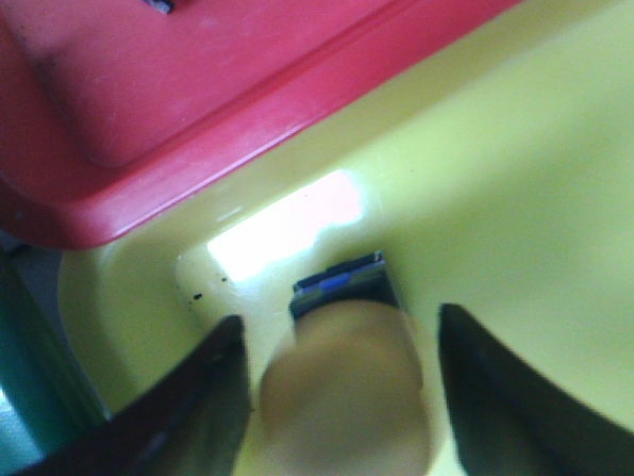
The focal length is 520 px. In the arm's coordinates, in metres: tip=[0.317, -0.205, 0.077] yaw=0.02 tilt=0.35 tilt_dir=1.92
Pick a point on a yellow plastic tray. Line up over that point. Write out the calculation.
Yellow plastic tray: pixel (509, 171)
Spot straight below the gripper: (350, 351)
Gap right in the image ≈ 0.046 m
Gap up in the image ≈ 0.040 m
Image right, in the arm's axes = (cos(yaw), sin(yaw)) = (cos(0.02), sin(0.02)) = (1.000, 0.020)
Image up, in the arm's axes = (-sin(yaw), cos(yaw)) = (-0.020, 1.000)
Move = gap right × image right + gap up × image up = 0.046 × (1.000, 0.020) + 0.040 × (-0.020, 1.000) = (0.045, 0.041) m
New position = tip + move = (0.317, -0.205) + (0.045, 0.041) = (0.362, -0.164) m
Length of the move = √(0.045² + 0.041²) = 0.061 m
Already lined up (within 0.02 m)? 0.061 ≥ 0.02, so no
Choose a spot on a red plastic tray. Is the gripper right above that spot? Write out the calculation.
Red plastic tray: pixel (131, 103)
Spot straight below the gripper: (350, 351)
Gap right in the image ≈ -0.080 m
Gap up in the image ≈ 0.068 m
Image right, in the arm's axes = (cos(yaw), sin(yaw)) = (cos(0.02), sin(0.02)) = (1.000, 0.020)
Image up, in the arm's axes = (-sin(yaw), cos(yaw)) = (-0.020, 1.000)
Move = gap right × image right + gap up × image up = -0.080 × (1.000, 0.020) + 0.068 × (-0.020, 1.000) = (-0.081, 0.066) m
New position = tip + move = (0.317, -0.205) + (-0.081, 0.066) = (0.236, -0.139) m
Length of the move = √((-0.081)² + 0.066²) = 0.104 m
Lined up (within 0.02 m)? 0.104 ≥ 0.02, so no
